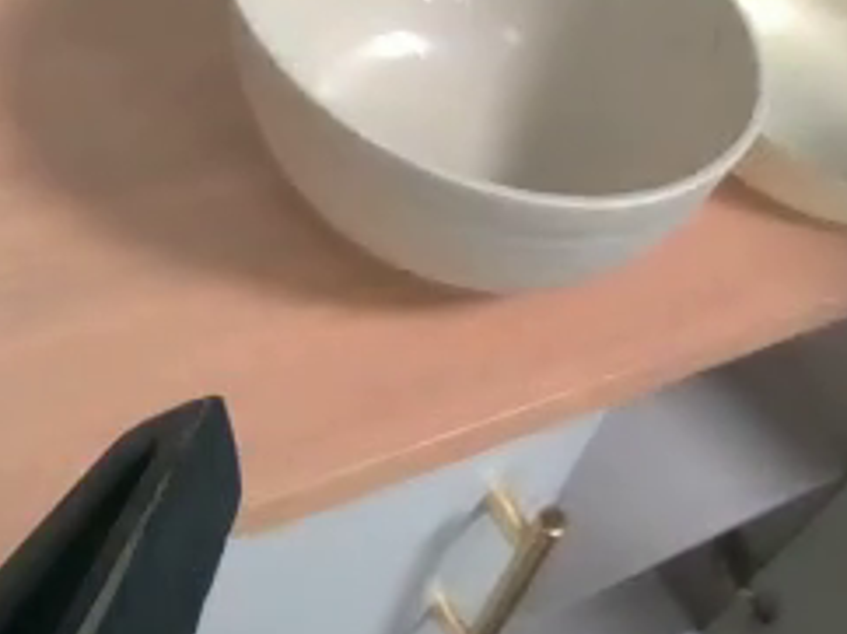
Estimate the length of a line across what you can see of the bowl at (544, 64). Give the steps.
Real size ≈ 13.5 cm
Edges: (239, 64), (757, 64)
Size in pixels = 757 - 239 = 518 px
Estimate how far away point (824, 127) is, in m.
0.42
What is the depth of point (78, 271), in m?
0.27
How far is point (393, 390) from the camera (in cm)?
28.2
